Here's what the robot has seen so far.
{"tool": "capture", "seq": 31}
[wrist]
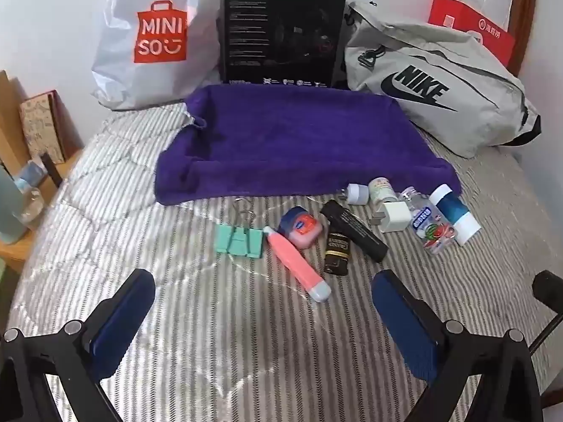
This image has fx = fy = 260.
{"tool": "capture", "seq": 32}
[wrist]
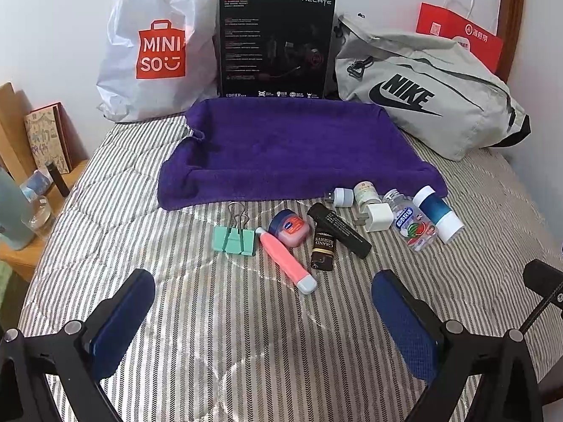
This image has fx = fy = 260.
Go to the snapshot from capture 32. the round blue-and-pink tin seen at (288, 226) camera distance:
10.5 inches.
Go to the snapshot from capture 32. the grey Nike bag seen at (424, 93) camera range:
14.4 inches.
